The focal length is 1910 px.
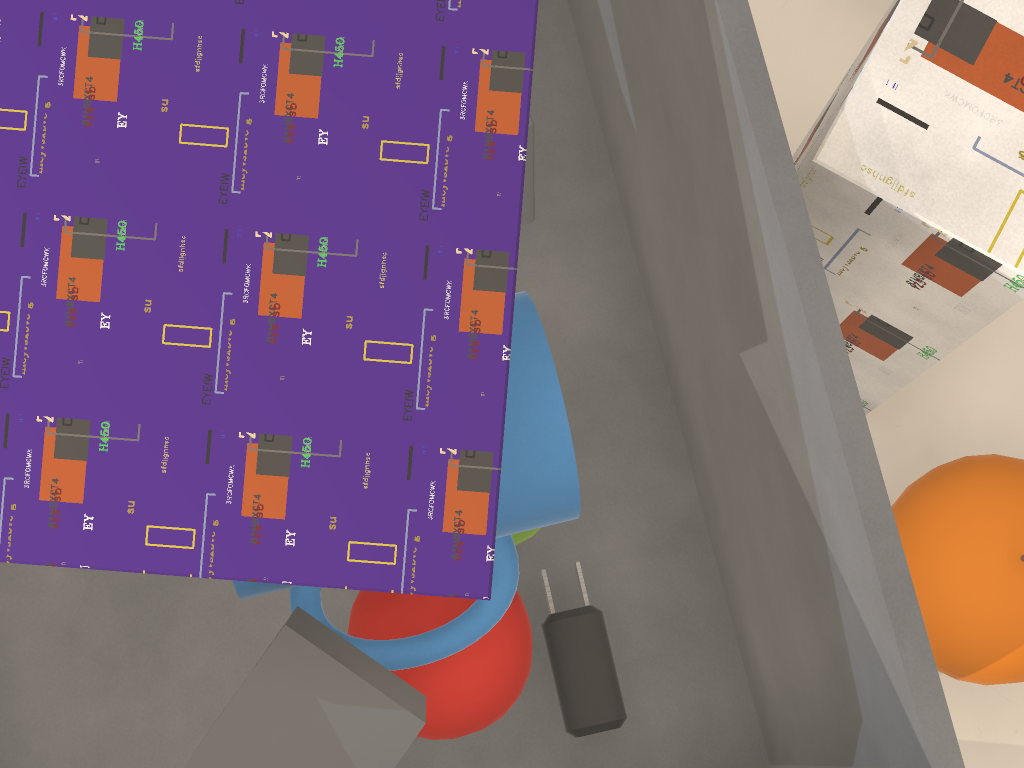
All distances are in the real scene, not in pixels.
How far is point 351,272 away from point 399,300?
0.014 meters

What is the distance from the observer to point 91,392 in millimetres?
495

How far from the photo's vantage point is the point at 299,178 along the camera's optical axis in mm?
497

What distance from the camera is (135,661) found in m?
0.688

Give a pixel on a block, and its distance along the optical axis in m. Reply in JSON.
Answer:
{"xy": [314, 708], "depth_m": 0.550}

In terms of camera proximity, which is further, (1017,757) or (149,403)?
(1017,757)

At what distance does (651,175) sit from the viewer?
26.01 inches

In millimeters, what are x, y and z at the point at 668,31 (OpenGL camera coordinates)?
(48, 108, -584)

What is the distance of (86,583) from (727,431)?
9.46 inches

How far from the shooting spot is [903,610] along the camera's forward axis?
488 millimetres

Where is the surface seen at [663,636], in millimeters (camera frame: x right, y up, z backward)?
(56, -93, -701)

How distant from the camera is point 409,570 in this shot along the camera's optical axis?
496 mm

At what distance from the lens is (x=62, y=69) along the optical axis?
0.496 meters

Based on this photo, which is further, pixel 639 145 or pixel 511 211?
pixel 639 145

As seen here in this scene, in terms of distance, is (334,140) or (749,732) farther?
(749,732)

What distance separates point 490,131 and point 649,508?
24.5cm

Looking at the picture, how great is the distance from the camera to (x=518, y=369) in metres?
0.568

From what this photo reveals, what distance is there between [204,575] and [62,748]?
218 millimetres
